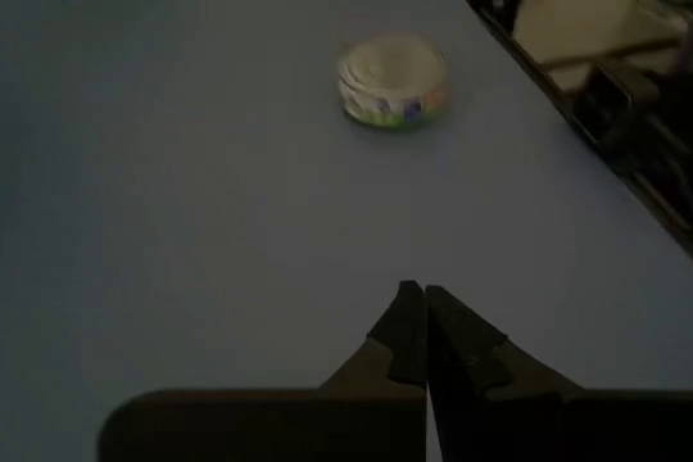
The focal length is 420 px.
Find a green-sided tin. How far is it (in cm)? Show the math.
Position in the image: (394, 66)
Edge pixels: (339, 82), (444, 82)
Apparent size = 444 - 339 = 105 px
Real size ≈ 7.8 cm
Depth = focal length * real size / apparent size = 420 * 7.8 / 105 = 31.2 cm
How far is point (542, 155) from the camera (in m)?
0.311
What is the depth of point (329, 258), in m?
0.258
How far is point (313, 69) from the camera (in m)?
0.366
